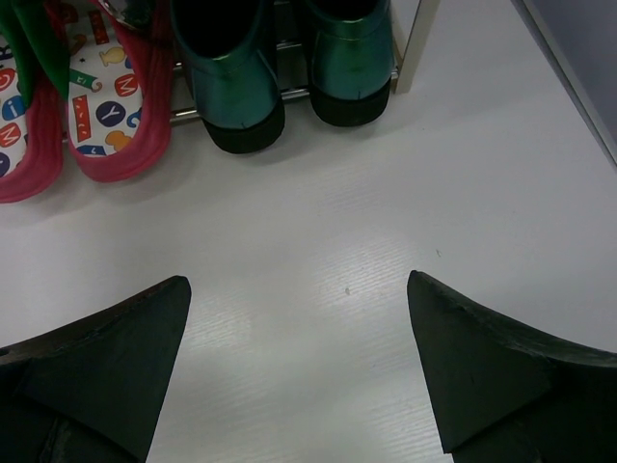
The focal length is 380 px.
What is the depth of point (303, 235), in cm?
35.7
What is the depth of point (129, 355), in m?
0.10
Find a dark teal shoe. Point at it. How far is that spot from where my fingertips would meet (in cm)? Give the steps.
Where the fingertips would meet: pixel (296, 283), depth ≈ 14.9 cm
Dark teal shoe: pixel (226, 38), depth ≈ 26.5 cm
Ahead = object depth − fingertip depth = 26.5 − 14.9 = 11.6 cm
Right of the fingertips ≈ -5.4 cm
Down from the fingertips ≈ -15.6 cm
Straight-line distance = √(ahead² + right² + down²) = √(11.6² + (-5.4)² + (-15.6)²) = 20.2 cm
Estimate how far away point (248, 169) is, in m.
0.38
